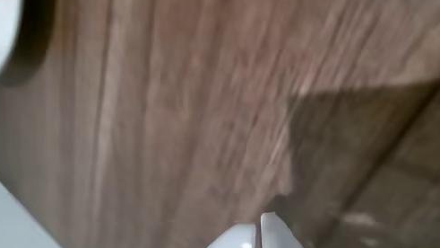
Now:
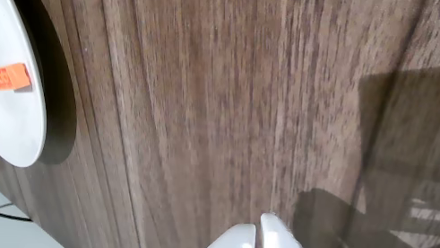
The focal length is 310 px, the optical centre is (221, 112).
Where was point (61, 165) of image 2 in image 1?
[17, 89]
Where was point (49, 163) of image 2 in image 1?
[2, 83]
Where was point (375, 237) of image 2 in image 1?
[364, 230]
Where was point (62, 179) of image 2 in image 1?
[14, 105]
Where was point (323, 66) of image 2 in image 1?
[374, 43]
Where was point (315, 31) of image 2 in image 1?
[379, 3]
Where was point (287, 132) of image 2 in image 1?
[305, 107]
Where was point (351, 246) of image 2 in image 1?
[336, 235]
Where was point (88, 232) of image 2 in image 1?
[32, 169]
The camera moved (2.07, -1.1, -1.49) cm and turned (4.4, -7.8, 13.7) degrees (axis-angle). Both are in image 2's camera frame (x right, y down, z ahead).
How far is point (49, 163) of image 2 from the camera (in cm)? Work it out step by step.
Match in image 1: (2, 83)
Lens distortion: small
Without the rotation = (2, 83) rotated by (-4.4, 7.8, -13.7) degrees = (62, 152)
Shift in x = 62 - 49 = 13 px
Pixels from centre = 62 - 221 = -159 px
Depth = (focal length * move right - pixels from centre * move ahead) / shift = (310 * 2.07 - (-159) * (-1.49)) / 13 = (641.7 - 236.91) / 13 = 404.79 / 13 = 31.1 cm
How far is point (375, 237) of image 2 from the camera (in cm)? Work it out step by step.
Match in image 1: (364, 230)
Lens distortion: small
Without the rotation = (364, 230) rotated by (-4.4, 7.8, -13.7) degrees = (455, 222)
Shift in x = 455 - 375 = 80 px
Pixels from centre = 455 - 221 = 234 px
Depth = (focal length * move right - pixels from centre * move ahead) / shift = (310 * 2.07 - 234 * (-1.49)) / 80 = (641.7 - (-348.66)) / 80 = 990.36 / 80 = 12.4 cm
